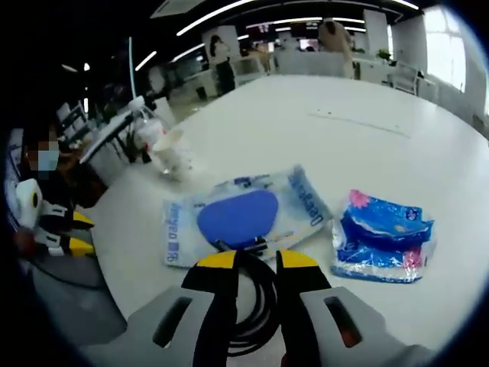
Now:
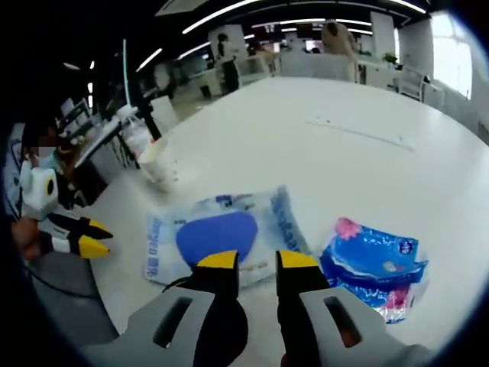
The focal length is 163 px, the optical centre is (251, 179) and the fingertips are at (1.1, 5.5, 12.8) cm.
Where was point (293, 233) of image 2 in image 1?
[314, 202]
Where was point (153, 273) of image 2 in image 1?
[174, 257]
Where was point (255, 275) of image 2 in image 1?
[283, 244]
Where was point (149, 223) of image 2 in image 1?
[167, 208]
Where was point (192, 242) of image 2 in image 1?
[214, 223]
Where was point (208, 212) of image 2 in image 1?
[227, 194]
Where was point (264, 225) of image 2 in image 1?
[285, 200]
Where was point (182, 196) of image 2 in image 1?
[197, 183]
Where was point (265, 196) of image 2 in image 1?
[282, 176]
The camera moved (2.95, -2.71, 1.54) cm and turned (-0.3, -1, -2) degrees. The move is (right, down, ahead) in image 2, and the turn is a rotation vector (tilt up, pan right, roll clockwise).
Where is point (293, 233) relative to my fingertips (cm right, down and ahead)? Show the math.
In image 1: (314, 202)
Lens distortion: too large to triangulate
Estimated depth ~ 15.1 cm
Right of the camera ~ 4.1 cm
Down from the camera ~ 5.3 cm
From the fingertips = (right, down, depth) - fingertips = (4.1, 5.3, 15.1) - (1.1, 5.5, 12.8) = (3.0, -0.2, 2.3) cm
Between the fingers? no
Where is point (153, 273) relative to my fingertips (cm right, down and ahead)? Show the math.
In image 1: (174, 257)
Lens distortion: too large to triangulate
Estimated depth ~ 15.4 cm
Right of the camera ~ -12.4 cm
Down from the camera ~ 12.0 cm
From the fingertips = (right, down, depth) - fingertips = (-12.4, 12.0, 15.4) - (1.1, 5.5, 12.8) = (-13.5, 6.5, 2.6) cm
Between the fingers? no
